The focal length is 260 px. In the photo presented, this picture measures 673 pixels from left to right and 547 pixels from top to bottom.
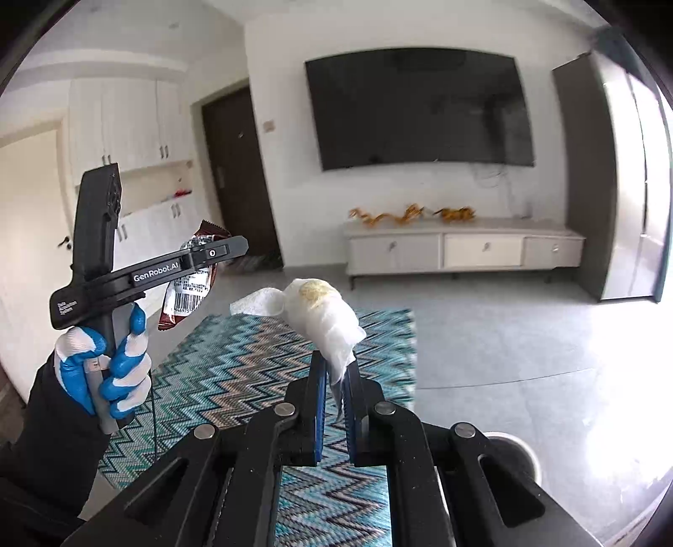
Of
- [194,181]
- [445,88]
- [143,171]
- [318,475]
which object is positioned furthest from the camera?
[194,181]

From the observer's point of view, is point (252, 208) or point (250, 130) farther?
point (252, 208)

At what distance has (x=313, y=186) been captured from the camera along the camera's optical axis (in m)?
1.711

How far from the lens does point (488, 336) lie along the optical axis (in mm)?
1129

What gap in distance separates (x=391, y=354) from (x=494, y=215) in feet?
5.178

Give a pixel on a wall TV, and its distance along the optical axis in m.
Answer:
(421,110), 1.268 m

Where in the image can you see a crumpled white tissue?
(324, 312)

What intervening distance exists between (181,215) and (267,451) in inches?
103.58

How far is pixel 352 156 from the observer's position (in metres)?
1.526

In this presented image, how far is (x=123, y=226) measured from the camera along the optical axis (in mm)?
1570

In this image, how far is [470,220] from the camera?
1.523 meters

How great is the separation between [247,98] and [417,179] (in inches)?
65.61

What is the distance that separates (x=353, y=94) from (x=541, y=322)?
70.82 inches

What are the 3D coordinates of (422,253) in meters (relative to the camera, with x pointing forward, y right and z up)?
(1.540, 0.566, 0.232)

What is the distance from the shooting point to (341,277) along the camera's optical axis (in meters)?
1.859

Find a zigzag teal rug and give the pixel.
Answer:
(236, 370)

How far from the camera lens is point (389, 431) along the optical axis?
72 mm

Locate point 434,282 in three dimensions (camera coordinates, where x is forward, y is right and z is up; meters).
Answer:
(1.658, 0.699, 0.054)

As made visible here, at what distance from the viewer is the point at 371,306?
153.5cm

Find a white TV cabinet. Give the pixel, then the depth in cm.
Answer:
(463, 248), 146.5 cm

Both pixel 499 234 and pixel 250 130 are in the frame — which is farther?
pixel 250 130
